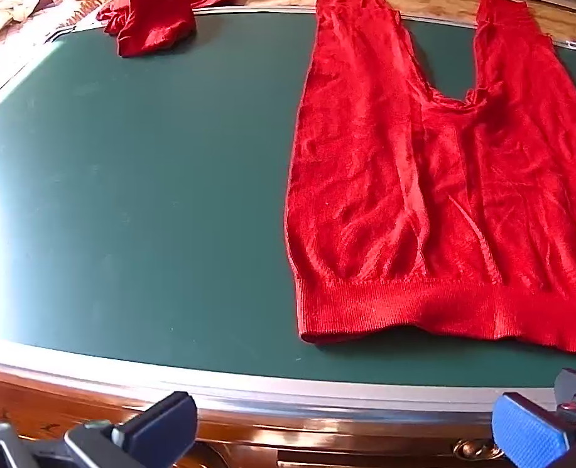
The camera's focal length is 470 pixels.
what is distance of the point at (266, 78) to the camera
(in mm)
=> 480
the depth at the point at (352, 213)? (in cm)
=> 32
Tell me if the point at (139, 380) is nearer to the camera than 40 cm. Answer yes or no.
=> yes
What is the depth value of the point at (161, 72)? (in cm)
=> 51
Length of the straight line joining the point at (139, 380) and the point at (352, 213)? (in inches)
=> 7
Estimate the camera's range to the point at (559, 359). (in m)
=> 0.24
